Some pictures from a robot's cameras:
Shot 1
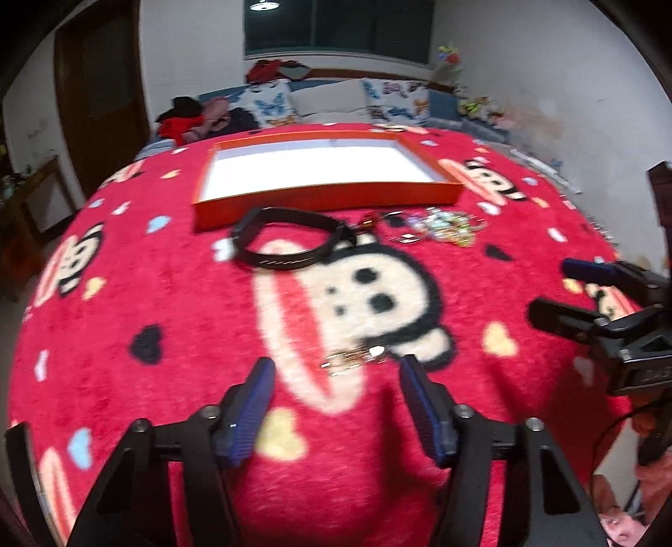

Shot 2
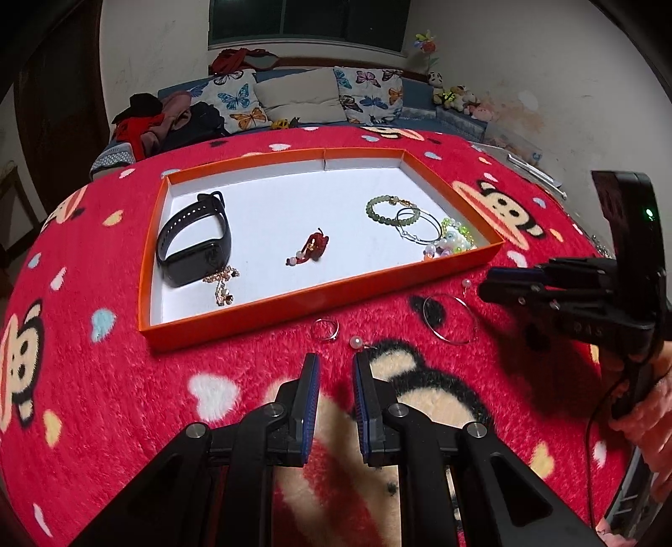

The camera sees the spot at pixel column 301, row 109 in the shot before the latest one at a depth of 1446 millimetres.
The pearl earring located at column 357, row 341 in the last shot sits 162 millimetres from the camera.
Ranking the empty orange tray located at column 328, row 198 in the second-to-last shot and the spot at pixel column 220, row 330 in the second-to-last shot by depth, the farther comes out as the empty orange tray located at column 328, row 198 in the second-to-last shot.
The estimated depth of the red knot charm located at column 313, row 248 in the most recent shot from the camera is 195 millimetres.
